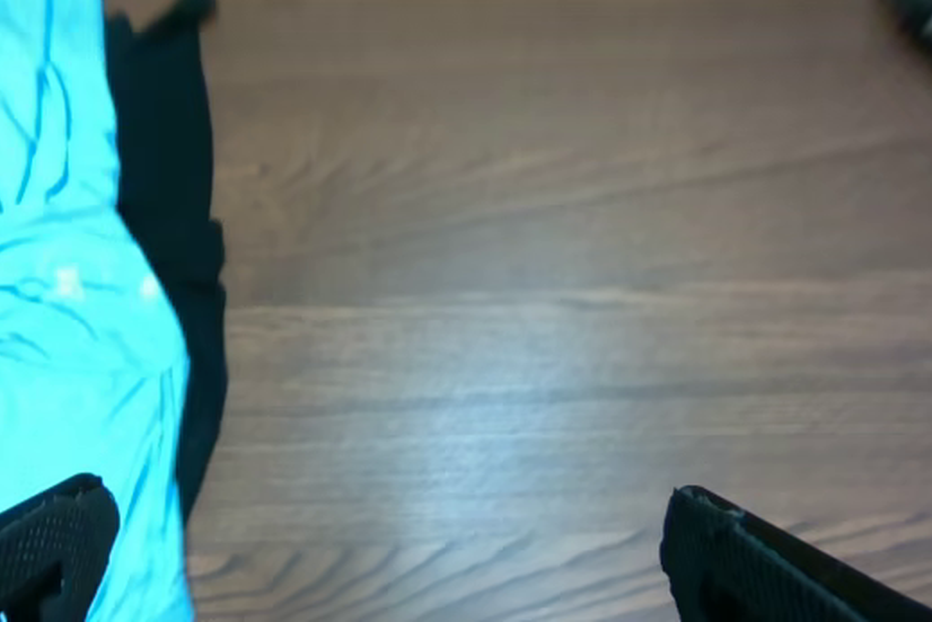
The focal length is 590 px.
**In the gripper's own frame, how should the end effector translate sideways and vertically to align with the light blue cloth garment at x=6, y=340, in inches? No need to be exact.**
It's 10in to the left and 4in down in the gripper's frame.

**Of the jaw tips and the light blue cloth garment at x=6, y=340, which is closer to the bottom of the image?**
The jaw tips are closer to the bottom edge than the light blue cloth garment at x=6, y=340.

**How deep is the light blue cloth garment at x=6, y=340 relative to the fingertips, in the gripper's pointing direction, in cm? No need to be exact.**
Approximately 25cm.

